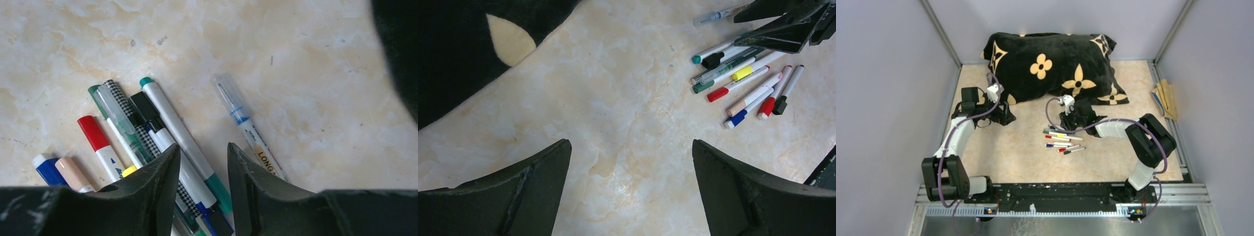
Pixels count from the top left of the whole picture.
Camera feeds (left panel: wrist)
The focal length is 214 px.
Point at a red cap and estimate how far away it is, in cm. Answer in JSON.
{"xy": [91, 130], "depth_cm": 17.1}
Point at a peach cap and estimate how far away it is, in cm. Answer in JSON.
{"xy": [72, 172], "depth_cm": 17.1}
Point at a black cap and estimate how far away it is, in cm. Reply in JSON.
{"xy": [145, 108], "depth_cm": 16.0}
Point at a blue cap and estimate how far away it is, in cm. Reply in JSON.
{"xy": [48, 169], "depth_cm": 17.0}
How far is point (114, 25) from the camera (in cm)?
18.1
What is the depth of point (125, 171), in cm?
16.6
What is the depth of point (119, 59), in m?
0.179
